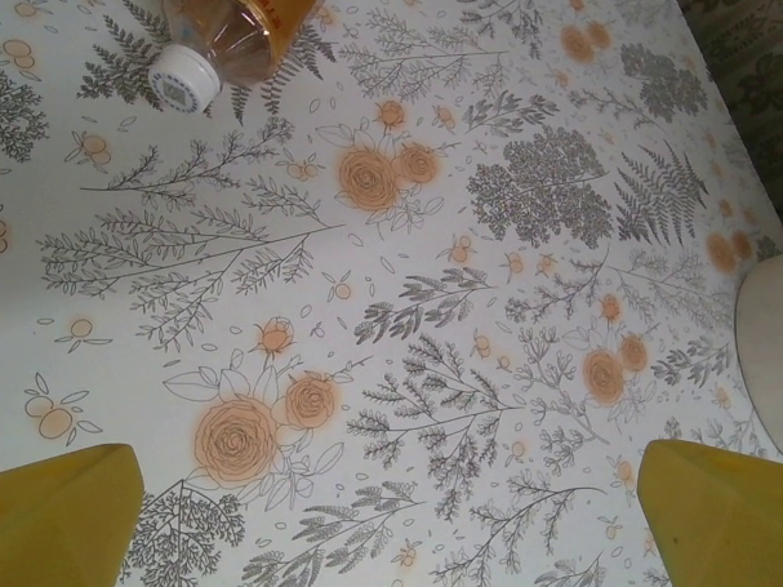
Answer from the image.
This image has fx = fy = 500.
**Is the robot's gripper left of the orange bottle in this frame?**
no

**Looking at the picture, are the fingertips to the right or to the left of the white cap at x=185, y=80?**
right

